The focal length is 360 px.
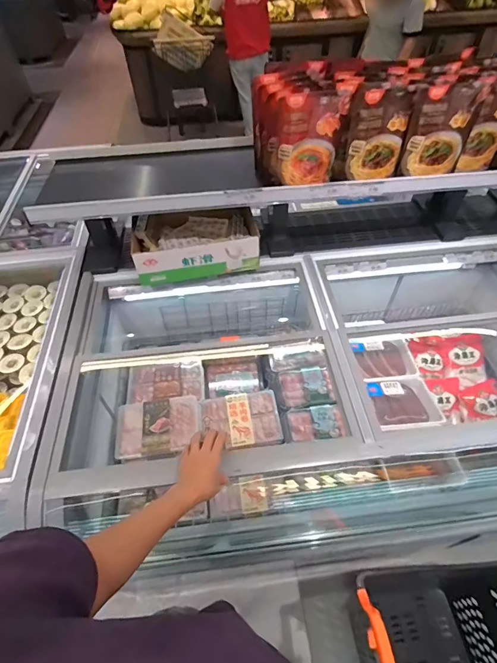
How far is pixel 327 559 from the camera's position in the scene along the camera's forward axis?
1.334 m

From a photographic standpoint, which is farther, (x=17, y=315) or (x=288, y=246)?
(x=17, y=315)

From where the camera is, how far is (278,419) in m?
1.129

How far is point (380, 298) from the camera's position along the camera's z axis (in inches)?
52.39

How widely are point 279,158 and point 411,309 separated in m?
0.811

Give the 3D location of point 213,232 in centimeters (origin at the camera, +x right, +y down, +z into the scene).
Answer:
(-11.6, -33.1, 120.0)

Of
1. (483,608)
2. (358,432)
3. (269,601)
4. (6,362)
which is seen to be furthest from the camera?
(6,362)

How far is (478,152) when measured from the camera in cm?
100.3

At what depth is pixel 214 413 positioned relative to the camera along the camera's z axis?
3.697 ft

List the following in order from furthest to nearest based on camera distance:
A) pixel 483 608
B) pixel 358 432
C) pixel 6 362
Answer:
pixel 6 362, pixel 483 608, pixel 358 432

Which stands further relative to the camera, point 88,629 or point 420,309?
point 420,309

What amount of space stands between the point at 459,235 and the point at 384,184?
1.410 feet

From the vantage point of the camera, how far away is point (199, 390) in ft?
3.794

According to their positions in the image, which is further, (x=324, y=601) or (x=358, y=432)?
(x=324, y=601)

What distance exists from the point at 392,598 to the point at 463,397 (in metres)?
0.760

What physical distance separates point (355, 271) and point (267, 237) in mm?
317

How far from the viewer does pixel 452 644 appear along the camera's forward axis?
1.150 metres

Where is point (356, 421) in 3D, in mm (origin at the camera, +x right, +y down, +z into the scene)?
(252, 209, 837)

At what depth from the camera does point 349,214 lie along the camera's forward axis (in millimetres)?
1302

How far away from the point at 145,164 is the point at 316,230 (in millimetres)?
640

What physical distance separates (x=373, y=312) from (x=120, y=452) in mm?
1001

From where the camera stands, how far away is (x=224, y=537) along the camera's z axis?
35.56 inches

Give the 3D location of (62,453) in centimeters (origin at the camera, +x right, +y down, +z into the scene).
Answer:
(-41.1, 26.9, 79.3)
